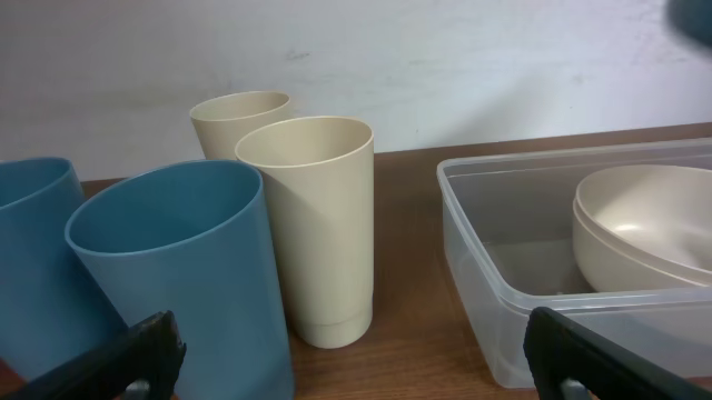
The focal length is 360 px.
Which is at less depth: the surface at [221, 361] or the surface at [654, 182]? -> the surface at [221, 361]
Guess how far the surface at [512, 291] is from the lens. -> 20.9cm
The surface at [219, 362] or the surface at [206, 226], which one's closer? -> the surface at [219, 362]
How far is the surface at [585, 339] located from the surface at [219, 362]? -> 18.1cm
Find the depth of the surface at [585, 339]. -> 7.3cm
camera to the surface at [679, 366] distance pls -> 23.8cm
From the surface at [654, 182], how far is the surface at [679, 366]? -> 18.4cm
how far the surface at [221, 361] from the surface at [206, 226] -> 9.2cm
